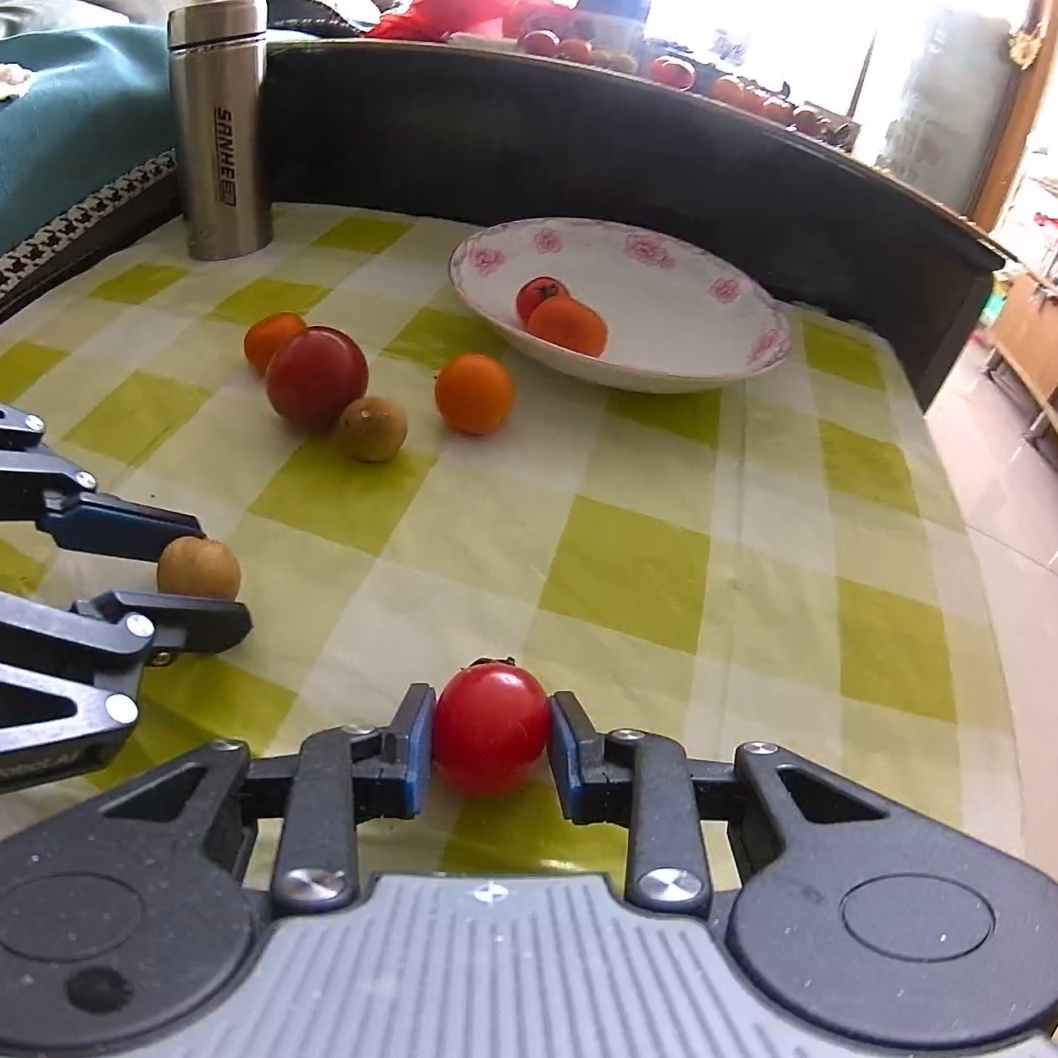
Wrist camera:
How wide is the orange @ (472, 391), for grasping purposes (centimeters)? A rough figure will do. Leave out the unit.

3

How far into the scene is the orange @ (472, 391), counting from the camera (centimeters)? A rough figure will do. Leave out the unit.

23

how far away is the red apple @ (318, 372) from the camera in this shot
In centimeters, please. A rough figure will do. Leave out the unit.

22

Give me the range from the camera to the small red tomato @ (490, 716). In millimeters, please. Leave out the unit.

128

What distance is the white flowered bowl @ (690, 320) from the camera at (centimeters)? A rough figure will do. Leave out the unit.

32

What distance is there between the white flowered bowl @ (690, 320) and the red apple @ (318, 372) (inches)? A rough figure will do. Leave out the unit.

9

